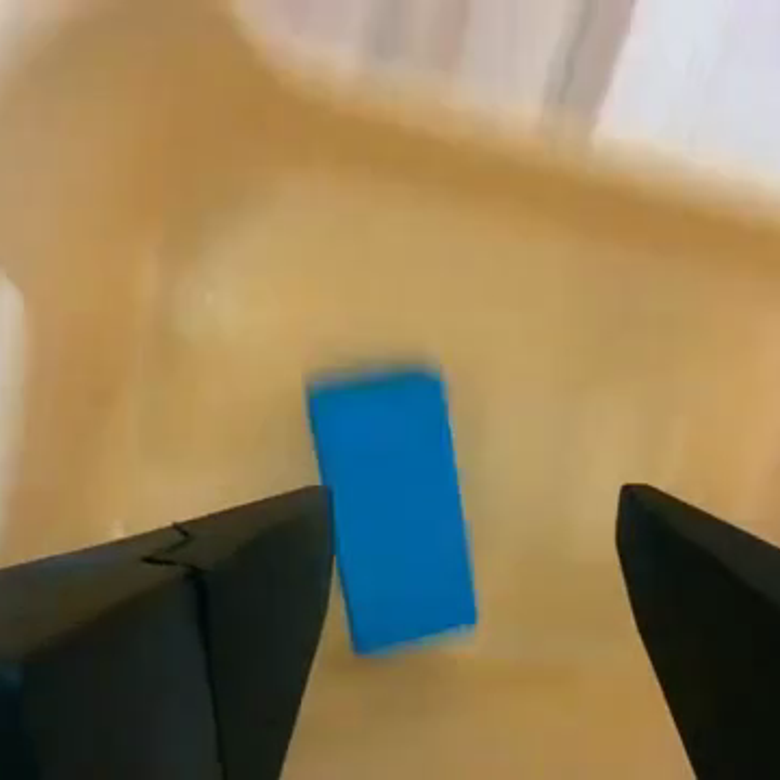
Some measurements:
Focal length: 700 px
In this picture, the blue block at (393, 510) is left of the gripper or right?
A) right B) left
B)
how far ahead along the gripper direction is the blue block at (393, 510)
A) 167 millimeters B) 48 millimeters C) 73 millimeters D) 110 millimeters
B)
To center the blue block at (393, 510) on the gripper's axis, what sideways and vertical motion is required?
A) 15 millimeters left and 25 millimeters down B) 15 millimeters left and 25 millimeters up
A)
